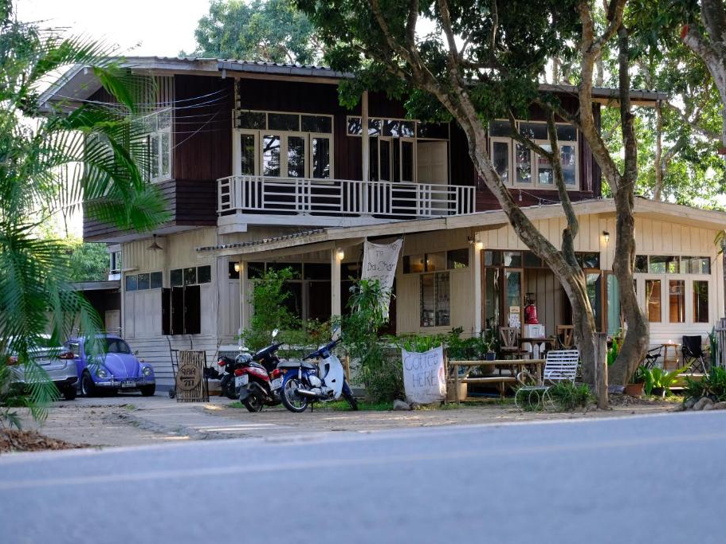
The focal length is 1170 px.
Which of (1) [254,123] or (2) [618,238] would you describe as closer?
(2) [618,238]

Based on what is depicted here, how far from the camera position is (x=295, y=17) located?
46638mm

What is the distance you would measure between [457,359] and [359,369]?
2.58m

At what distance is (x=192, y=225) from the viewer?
26.3 metres

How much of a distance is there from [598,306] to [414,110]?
643cm

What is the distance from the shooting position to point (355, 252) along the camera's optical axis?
26.7 m

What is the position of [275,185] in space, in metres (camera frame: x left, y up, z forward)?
(1.98, 1.94, 26.34)

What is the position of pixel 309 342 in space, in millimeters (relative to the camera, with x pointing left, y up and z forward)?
(933, -1225, 20364)

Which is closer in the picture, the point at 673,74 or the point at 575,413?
the point at 575,413

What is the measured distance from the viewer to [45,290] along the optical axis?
1131 cm

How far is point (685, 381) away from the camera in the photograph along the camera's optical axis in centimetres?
2093

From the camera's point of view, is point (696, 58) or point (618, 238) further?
point (696, 58)

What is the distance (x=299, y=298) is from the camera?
1080 inches

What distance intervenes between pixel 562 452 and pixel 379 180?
67.2 ft

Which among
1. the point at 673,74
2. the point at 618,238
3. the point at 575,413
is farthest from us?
the point at 673,74

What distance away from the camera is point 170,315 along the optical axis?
28.3m

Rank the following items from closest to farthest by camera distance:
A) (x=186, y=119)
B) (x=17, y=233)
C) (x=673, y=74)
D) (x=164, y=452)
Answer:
(x=164, y=452), (x=17, y=233), (x=186, y=119), (x=673, y=74)

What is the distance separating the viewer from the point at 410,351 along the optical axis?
60.0ft

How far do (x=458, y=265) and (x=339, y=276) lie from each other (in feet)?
9.87

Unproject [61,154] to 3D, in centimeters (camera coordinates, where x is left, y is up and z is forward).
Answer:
(305, 119, 1183)

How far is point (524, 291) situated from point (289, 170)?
20.5 ft

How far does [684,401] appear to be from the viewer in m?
16.4

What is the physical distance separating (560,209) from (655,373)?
382 centimetres
